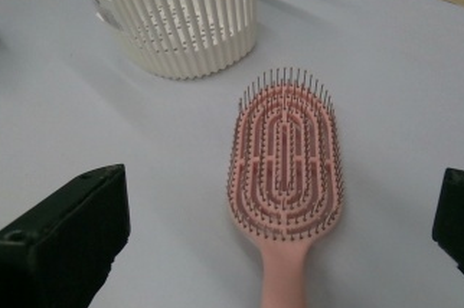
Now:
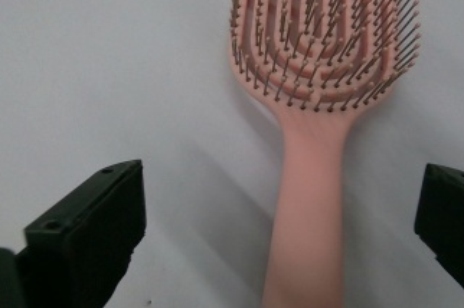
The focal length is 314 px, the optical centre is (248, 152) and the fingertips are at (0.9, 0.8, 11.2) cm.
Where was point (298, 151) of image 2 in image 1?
[272, 268]
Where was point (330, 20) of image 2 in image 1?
[292, 179]
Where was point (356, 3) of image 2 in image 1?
[308, 167]
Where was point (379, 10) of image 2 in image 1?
[325, 170]
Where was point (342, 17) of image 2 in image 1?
[299, 177]
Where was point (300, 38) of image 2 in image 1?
[273, 193]
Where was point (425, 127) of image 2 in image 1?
[368, 245]
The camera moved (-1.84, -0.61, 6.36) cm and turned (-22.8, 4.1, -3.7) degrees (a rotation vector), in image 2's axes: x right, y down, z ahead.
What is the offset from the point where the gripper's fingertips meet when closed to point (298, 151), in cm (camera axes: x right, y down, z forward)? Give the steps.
Match in image 1: (272, 268)
Lens distortion: small
Without the rotation = (272, 268) rotated by (22.8, -4.1, 3.7) degrees = (245, 139)
Parallax in x = 245 − 298 = -53 px
Pixels from centre = 245 − 248 = -3 px
Depth = (focal length × move right − pixels from centre × move ahead) ÷ parallax = (314 × (-1.84) − (-3) × 6.36) ÷ (-53) = (-577.76 − (-19.08)) ÷ (-53) = -558.68 ÷ (-53) = 10.5 cm
Right of the camera = (x − centre x) × depth ÷ focal length = (298 − 248) × 10.5 ÷ 314 = 1.7 cm
Down from the camera = (y − centre y) × depth ÷ focal length = (151 − 152) × 10.5 ÷ 314 = 0.0 cm
From the fingertips = (right, down, depth) − fingertips = (1.7, 0.0, 10.5) − (0.9, 0.8, 11.2) = (0.8, -0.8, -0.7) cm
Between the fingers? maybe
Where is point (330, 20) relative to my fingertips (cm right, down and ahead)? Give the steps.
Match in image 1: (292, 179)
Lens distortion: small
Without the rotation = (292, 179) rotated by (22.8, -4.1, 3.7) degrees = (273, 53)
Parallax in x = 273 − 330 = -57 px
Pixels from centre = 273 − 248 = 25 px
Depth = (focal length × move right − pixels from centre × move ahead) ÷ parallax = (314 × (-1.84) − 25 × 6.36) ÷ (-57) = (-577.76 − 159) ÷ (-57) = -736.76 ÷ (-57) = 12.9 cm
Right of the camera = (x − centre x) × depth ÷ focal length = (330 − 248) × 12.9 ÷ 314 = 3.4 cm
Down from the camera = (y − centre y) × depth ÷ focal length = (20 − 152) × 12.9 ÷ 314 = -5.4 cm
From the fingertips = (right, down, depth) − fingertips = (3.4, -5.4, 12.9) − (0.9, 0.8, 11.2) = (2.5, -6.2, 1.7) cm
Between the fingers? no
